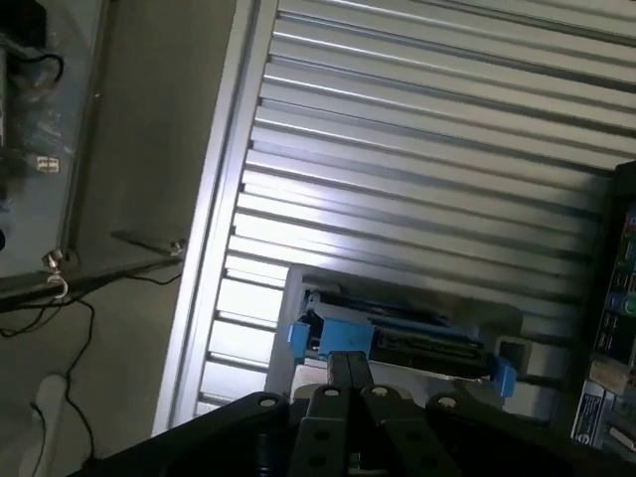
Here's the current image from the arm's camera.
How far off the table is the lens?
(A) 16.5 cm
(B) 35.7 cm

B

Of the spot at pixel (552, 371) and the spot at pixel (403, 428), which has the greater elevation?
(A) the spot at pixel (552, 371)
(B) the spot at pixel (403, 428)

B

